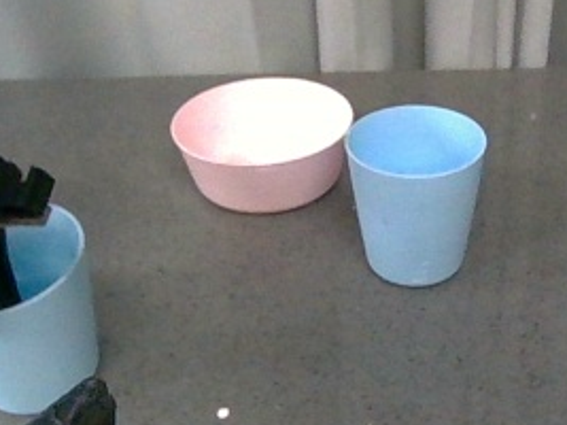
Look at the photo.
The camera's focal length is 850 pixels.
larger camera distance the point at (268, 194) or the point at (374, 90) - The point at (374, 90).
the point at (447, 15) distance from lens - 69.1 cm.
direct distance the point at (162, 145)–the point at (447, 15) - 25.6 cm.
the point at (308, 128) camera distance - 60.5 cm.
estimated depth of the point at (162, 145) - 64.1 cm.
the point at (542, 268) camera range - 48.4 cm.
